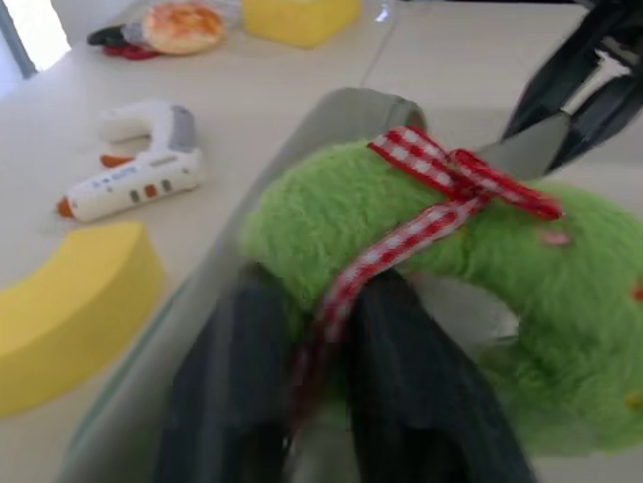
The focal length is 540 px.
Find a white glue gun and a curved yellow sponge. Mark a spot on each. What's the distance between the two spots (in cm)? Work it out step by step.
White glue gun: pixel (168, 169), depth ~ 40.1 cm
Curved yellow sponge: pixel (38, 336), depth ~ 27.7 cm
Difference across the image ~ 11.2 cm
Depth difference = 40.1 - 27.7 = 12.4 cm
Total distance = sqrt(difference across the image**2 + depth difference**2) = sqrt(11.2**2 + 12.4**2) = 16.7 cm
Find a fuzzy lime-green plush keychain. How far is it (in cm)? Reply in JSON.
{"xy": [597, 363], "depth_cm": 7.8}
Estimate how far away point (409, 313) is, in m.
0.071
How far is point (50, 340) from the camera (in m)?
0.282
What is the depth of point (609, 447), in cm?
8.3
